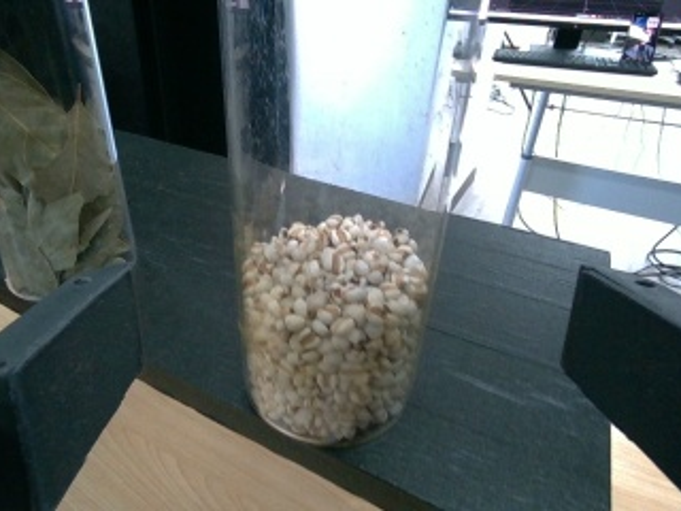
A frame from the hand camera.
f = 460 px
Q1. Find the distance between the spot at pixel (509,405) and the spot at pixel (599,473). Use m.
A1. 0.034 metres.

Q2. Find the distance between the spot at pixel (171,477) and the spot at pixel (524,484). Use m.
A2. 0.306 metres.

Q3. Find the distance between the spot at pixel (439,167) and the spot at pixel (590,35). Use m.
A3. 1.766 metres.

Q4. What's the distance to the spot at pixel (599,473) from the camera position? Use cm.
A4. 15.6 centimetres.

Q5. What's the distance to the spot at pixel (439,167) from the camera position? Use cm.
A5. 11.8 centimetres.

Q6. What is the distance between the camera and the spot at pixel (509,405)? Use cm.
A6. 17.8 centimetres.

